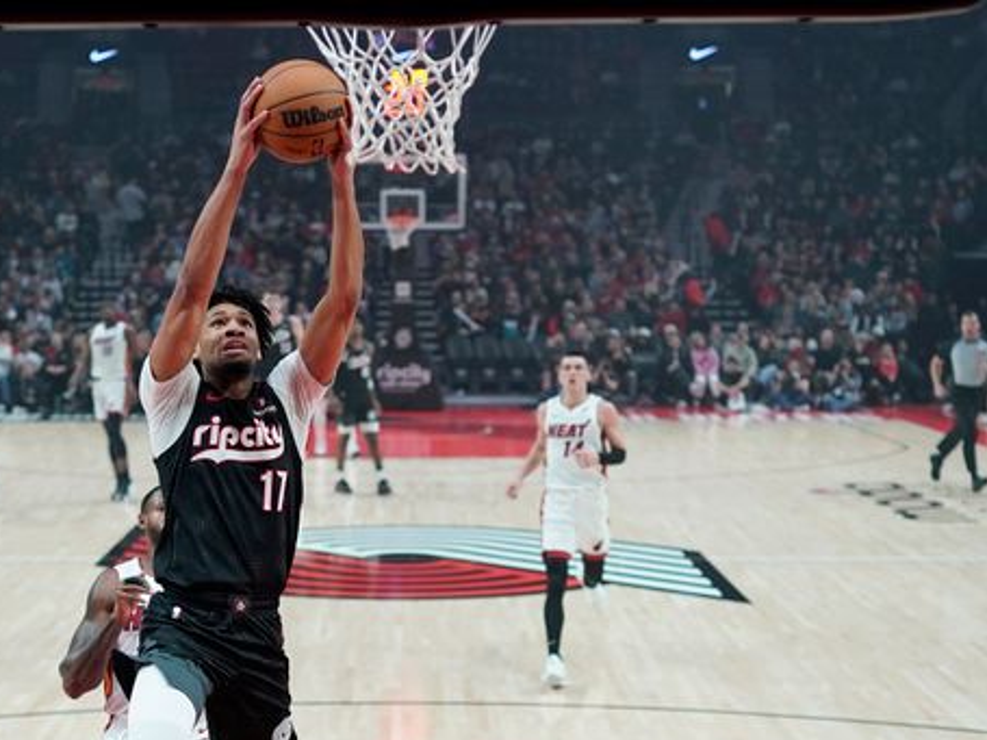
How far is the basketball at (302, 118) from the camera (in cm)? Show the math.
Endpoints: (301, 58), (301, 164)
Real size ~ 24.7 cm
Size in pixels = 164 - 58 = 106 px
Focal length ~ 1700 px
Depth = focal length * real size / size in pixels = 1700 * 24.7 / 106 = 396.1 cm
